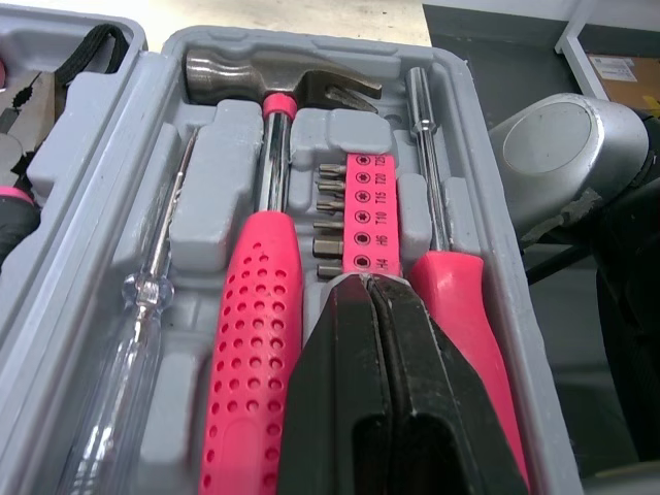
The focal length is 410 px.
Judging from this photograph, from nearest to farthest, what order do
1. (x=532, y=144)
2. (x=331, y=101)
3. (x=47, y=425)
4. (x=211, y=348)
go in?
(x=47, y=425) < (x=211, y=348) < (x=331, y=101) < (x=532, y=144)

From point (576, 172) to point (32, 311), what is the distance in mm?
269

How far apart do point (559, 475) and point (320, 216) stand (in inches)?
3.52

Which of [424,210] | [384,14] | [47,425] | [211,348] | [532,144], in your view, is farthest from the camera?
[532,144]

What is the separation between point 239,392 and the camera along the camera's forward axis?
0.090 meters

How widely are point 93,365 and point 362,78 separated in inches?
5.03

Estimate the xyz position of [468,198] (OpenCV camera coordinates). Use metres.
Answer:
(0.045, -0.016, 0.134)

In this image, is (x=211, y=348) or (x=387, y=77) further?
(x=387, y=77)

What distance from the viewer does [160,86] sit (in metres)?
0.137

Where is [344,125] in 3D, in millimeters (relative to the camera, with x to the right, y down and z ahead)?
(4, -41, 139)

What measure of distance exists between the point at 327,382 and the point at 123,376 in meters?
0.058

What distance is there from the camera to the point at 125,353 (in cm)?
9.7

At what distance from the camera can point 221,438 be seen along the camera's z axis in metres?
0.085

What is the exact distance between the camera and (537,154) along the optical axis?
26.7 centimetres

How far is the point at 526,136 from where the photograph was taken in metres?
0.278

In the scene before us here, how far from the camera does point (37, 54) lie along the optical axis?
0.512 feet

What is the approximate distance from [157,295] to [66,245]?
0.025 metres

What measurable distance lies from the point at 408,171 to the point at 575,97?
0.182 m

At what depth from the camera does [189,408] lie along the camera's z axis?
94mm

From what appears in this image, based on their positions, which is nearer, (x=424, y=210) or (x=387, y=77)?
(x=424, y=210)

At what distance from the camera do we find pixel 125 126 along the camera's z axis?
12.5cm

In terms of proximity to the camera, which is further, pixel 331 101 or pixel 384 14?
pixel 384 14

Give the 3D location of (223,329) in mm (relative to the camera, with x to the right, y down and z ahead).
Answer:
(-27, 20, 100)
